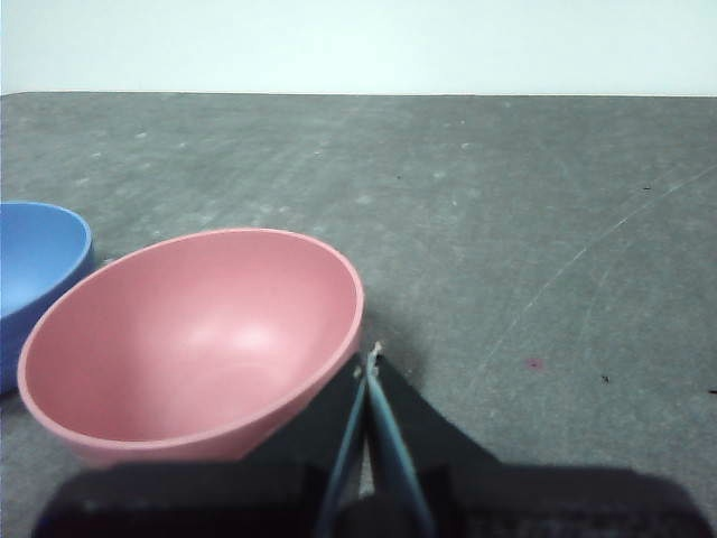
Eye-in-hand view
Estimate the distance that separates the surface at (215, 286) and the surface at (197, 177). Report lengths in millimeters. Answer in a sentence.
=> The segment joining the surface at (215, 286) and the surface at (197, 177) has a length of 286 mm.
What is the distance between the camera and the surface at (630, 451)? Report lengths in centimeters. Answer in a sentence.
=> The range from the camera to the surface at (630, 451) is 24 cm.
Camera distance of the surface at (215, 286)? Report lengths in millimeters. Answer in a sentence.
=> The distance between the lens and the surface at (215, 286) is 299 mm.
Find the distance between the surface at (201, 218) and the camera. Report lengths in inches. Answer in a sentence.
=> From where the picture was taken, the surface at (201, 218) is about 18 in away.
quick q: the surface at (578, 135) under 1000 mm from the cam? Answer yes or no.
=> yes
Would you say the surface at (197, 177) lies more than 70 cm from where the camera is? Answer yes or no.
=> no
